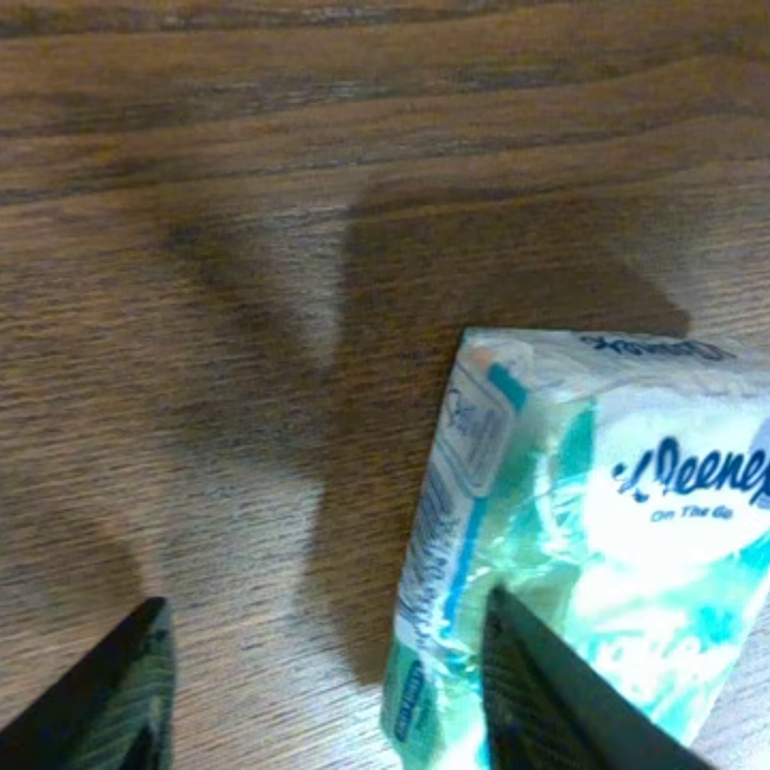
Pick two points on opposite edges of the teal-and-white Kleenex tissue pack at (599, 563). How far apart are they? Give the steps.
Real size ≈ 5.8 cm
Edge pixels: (415, 519), (762, 602)
Size in pixels = √((762 − 415)² + (602 − 519)²) = 357 px
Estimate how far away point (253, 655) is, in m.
0.112
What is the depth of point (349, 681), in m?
0.124
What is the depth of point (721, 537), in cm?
10.0
